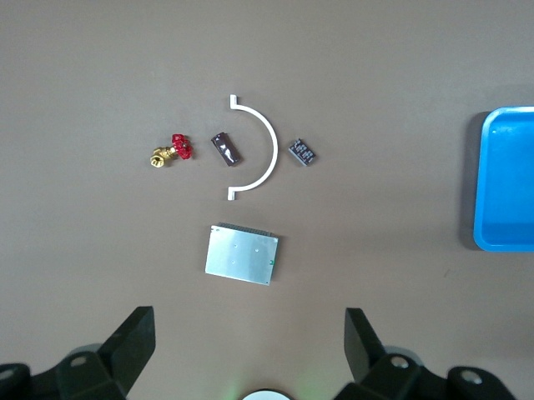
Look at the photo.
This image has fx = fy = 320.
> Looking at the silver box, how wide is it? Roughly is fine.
127 millimeters
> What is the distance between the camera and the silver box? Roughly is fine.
625 millimeters
